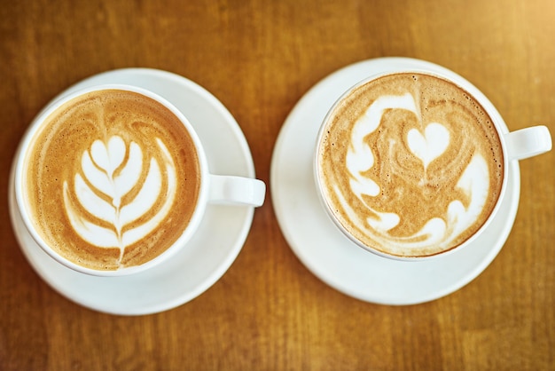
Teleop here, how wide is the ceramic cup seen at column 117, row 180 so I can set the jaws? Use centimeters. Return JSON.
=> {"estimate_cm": 10.7}
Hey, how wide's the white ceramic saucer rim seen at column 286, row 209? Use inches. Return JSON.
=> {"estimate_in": 5.7}
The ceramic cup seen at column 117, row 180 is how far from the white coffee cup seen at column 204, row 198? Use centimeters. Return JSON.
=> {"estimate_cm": 5.2}
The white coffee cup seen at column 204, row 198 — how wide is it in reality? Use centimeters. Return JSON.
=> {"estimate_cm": 10.1}
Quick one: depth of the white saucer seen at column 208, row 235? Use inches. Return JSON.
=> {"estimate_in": 19.1}
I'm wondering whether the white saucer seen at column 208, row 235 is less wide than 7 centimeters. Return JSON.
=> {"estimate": false}
